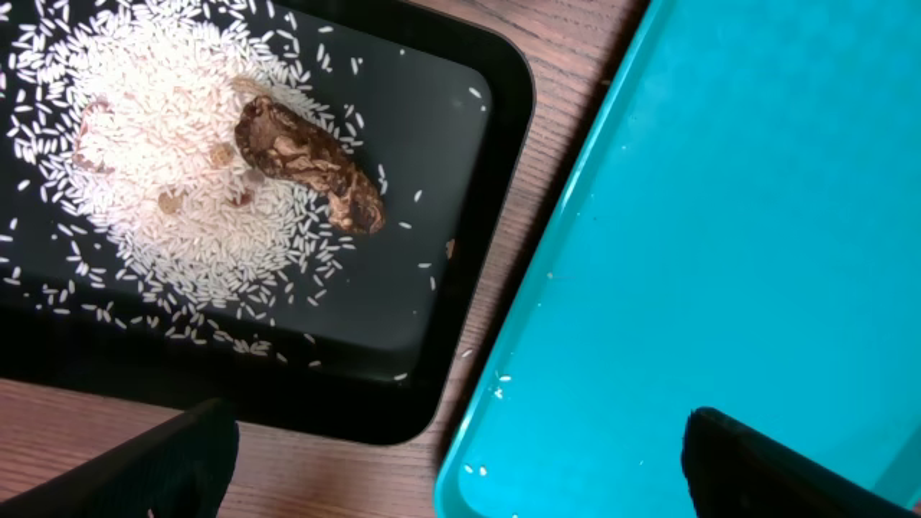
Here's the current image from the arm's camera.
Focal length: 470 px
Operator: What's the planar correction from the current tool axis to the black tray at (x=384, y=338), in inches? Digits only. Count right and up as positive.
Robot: [-1.6, -2.8]
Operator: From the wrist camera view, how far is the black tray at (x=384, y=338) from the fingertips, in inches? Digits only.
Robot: 6.1
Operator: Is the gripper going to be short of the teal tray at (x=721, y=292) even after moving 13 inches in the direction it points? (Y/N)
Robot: N
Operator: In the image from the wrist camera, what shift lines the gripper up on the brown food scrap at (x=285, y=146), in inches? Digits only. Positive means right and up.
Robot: [-2.8, +1.2]
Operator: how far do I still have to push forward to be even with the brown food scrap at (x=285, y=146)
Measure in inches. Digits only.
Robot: 4.7
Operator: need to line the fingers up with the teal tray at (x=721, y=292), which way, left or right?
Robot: right
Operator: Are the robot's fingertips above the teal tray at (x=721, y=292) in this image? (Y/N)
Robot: N
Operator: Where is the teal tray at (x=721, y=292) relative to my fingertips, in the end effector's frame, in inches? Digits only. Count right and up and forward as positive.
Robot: [+5.6, -2.2, +5.9]
